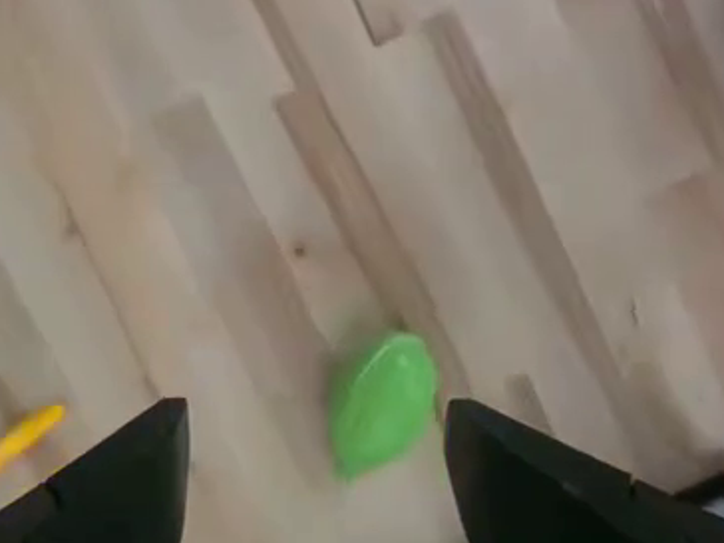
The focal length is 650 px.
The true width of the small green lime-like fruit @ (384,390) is 3 in.
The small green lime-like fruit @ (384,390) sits 13 in from the camera.
